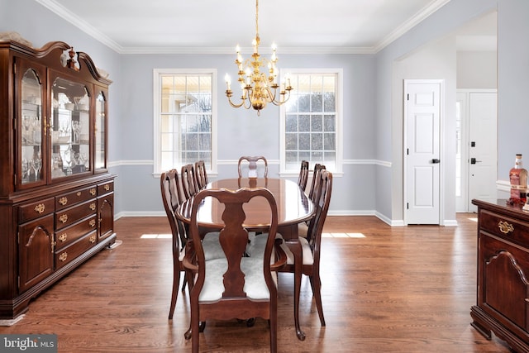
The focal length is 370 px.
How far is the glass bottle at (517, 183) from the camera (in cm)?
216.0
